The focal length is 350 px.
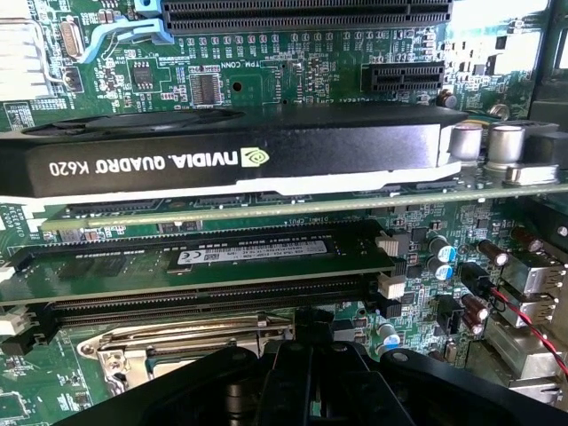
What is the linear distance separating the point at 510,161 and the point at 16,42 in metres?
0.137

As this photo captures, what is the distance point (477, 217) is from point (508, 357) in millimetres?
68

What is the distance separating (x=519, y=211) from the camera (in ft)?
0.497

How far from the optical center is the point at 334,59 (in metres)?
0.120

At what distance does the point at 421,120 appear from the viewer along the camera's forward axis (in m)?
0.061

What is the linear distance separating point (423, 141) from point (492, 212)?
0.363 ft

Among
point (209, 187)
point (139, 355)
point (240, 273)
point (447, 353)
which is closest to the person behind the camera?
point (209, 187)

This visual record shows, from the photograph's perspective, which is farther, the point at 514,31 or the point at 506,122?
the point at 514,31

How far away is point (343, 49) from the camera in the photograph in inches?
4.68

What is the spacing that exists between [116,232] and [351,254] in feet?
0.298

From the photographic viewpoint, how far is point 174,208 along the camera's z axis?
62 millimetres

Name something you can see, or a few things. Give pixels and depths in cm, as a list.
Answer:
- processor socket (177, 349): 15.5 cm
- graphics card (231, 159): 5.9 cm
- memory stick (257, 252): 12.7 cm

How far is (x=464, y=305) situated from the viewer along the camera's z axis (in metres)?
0.165

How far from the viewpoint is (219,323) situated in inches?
6.12

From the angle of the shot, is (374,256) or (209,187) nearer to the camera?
(209,187)

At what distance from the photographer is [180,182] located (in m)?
0.060

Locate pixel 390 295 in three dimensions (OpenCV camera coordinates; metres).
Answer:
(0.042, 0.031, 0.137)

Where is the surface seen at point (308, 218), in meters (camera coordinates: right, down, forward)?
(0.010, 0.001, 0.142)
